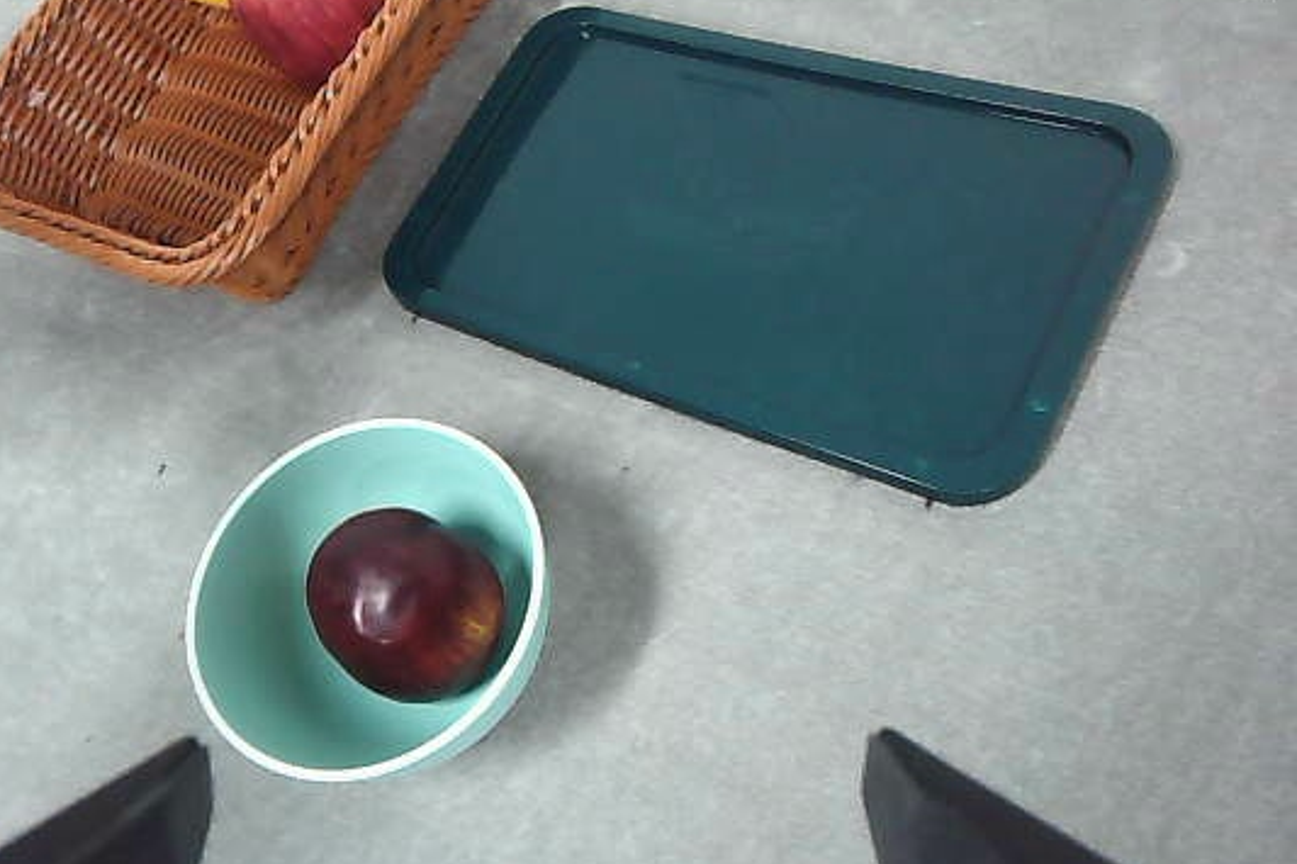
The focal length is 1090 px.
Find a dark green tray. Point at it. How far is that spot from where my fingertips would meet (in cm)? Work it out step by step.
Where the fingertips would meet: pixel (546, 768), depth ≈ 12.3 cm
Dark green tray: pixel (855, 264), depth ≈ 39.8 cm
Ahead = object depth - fingertip depth = 39.8 - 12.3 = 27.5 cm
Right of the fingertips ≈ 11.4 cm
Down from the fingertips ≈ -11.7 cm
Total distance = √(ahead² + right² + down²) = √(27.5² + 11.4² + (-11.7)²) = 32.0 cm
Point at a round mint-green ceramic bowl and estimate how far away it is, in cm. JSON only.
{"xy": [271, 689], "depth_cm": 35.6}
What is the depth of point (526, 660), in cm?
32.5
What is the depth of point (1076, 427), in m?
0.354
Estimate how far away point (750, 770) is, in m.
0.339
